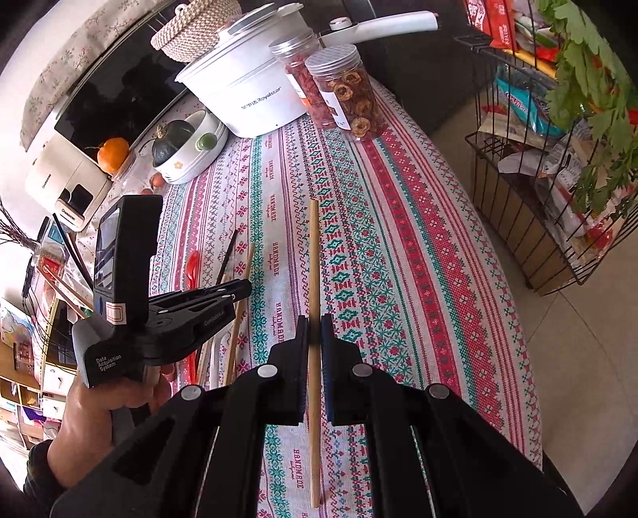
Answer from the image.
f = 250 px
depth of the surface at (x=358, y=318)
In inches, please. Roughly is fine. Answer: Its depth is about 8 inches.
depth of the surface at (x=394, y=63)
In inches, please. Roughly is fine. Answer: Its depth is about 14 inches.
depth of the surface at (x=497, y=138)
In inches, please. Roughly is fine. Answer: Its depth is about 10 inches.
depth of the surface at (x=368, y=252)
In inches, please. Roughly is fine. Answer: Its depth is about 9 inches.
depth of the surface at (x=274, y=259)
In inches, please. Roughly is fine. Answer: Its depth is about 10 inches.
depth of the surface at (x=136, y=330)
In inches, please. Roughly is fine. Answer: Its depth is about 4 inches.
